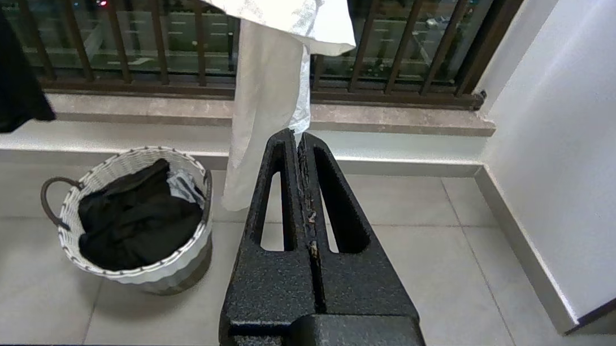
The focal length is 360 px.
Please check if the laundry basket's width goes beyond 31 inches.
No.

